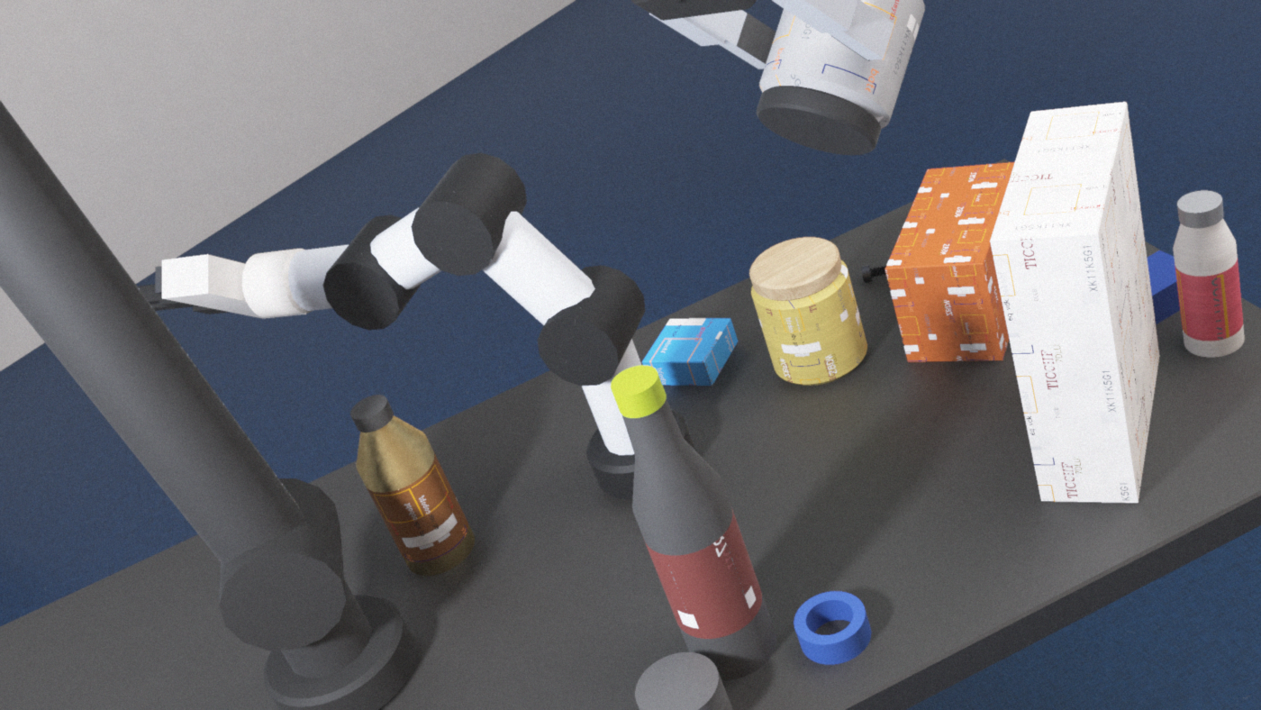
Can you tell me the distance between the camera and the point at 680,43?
142.28 inches

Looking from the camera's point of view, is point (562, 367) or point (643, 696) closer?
point (643, 696)

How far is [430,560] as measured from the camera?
113.7 cm

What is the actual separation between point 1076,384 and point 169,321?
2612 millimetres

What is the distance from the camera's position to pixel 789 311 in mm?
1152

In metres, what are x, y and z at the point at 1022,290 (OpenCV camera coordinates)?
(0.247, -0.041, 0.904)

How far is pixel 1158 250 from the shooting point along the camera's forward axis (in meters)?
1.16

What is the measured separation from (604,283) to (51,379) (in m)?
2.39

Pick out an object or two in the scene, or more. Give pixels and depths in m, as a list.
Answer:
- box (1079,303): 0.895 m
- bottle (410,489): 1.101 m

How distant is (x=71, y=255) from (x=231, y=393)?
203.3cm

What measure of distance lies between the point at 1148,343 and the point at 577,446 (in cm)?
47.0

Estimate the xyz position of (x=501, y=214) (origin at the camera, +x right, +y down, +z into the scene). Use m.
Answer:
(-0.094, -0.102, 1.047)

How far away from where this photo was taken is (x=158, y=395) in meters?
0.90

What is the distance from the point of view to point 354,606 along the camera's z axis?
3.405 feet

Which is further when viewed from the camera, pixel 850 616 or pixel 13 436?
pixel 13 436

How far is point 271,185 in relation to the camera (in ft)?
11.83

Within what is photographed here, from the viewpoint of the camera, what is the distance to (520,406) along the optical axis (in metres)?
1.31

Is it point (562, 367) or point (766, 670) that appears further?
point (562, 367)
